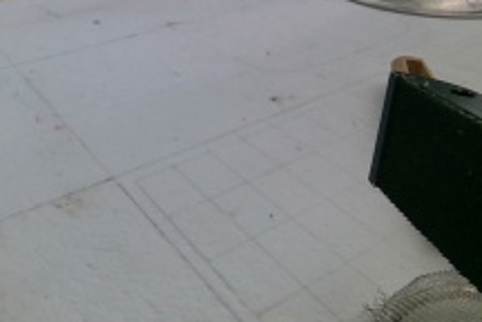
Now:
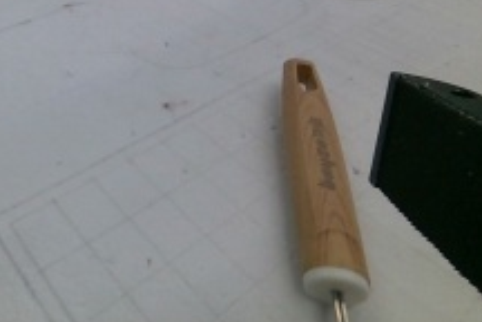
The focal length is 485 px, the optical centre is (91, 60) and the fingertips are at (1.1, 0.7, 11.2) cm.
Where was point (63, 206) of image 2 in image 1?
[183, 170]
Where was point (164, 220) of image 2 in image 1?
[282, 185]
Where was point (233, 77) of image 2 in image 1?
[338, 79]
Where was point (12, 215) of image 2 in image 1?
[135, 175]
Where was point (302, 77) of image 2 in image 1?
[412, 72]
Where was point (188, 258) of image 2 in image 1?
[310, 215]
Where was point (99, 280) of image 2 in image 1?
[224, 227]
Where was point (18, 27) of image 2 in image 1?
[126, 39]
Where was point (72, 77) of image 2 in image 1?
[180, 76]
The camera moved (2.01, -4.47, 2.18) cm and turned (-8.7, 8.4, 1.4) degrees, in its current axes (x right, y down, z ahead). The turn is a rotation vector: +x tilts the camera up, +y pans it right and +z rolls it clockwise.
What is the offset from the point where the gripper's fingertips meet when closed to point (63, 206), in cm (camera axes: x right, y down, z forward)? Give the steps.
In image 1: (183, 170)
Lens distortion: small
Corrected for the turn = (183, 170) rotated by (8.7, -8.4, -1.4) degrees = (111, 92)
Disparity in y = 92 − 206 = -114 px
Pixels from centre = 92 − 60 = 32 px
Depth = (focal length × move down − pixels from centre × move ahead) / disparity = (485 × (-4.47) − 32 × 2.18) / (-114) = (-2167.95 − 69.76) / (-114) = -2237.71 / (-114) = 19.6 cm
Right of the camera = (x − centre x) × depth / focal length = (63 − 91) × 19.6 / 485 = -1.1 cm
Down from the camera = (y − centre y) × depth / focal length = (206 − 60) × 19.6 / 485 = 5.9 cm
From the fingertips = (right, down, depth) − fingertips = (-1.1, 5.9, 19.6) − (1.1, 0.7, 11.2) = (-2.2, 5.2, 8.4) cm
Between the fingers? no
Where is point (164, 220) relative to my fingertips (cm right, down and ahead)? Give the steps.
In image 1: (282, 185)
Lens distortion: small
Corrected for the turn = (282, 185) rotated by (8.7, -8.4, -1.4) degrees = (202, 101)
Disparity in y = 101 − 220 = -119 px
Pixels from centre = 101 − 60 = 41 px
Depth = (focal length × move down − pixels from centre × move ahead) / disparity = (485 × (-4.47) − 41 × 2.18) / (-119) = (-2167.95 − 89.38) / (-119) = -2257.33 / (-119) = 19.0 cm
Right of the camera = (x − centre x) × depth / focal length = (164 − 91) × 19.0 / 485 = 2.9 cm
Down from the camera = (y − centre y) × depth / focal length = (220 − 60) × 19.0 / 485 = 6.3 cm
From the fingertips = (right, down, depth) − fingertips = (2.9, 6.3, 19.0) − (1.1, 0.7, 11.2) = (1.8, 5.6, 7.8) cm
Between the fingers? no
